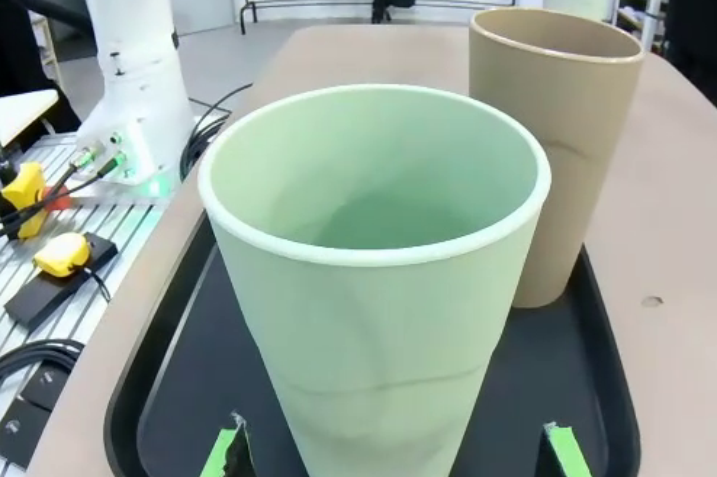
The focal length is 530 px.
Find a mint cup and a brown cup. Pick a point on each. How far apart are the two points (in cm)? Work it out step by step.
Mint cup: pixel (372, 210), depth ≈ 18.0 cm
Brown cup: pixel (556, 70), depth ≈ 19.5 cm
Offset across the image ≈ 9.8 cm
Depth offset = 19.5 - 18.0 = 1.5 cm
Total distance = √(offset across the image² + depth offset²) = √(9.8² + 1.5²) = 9.9 cm
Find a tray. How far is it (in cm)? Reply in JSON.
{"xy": [556, 367], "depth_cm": 27.5}
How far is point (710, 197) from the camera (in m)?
0.407
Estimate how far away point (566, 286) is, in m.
0.318
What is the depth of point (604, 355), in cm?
26.6
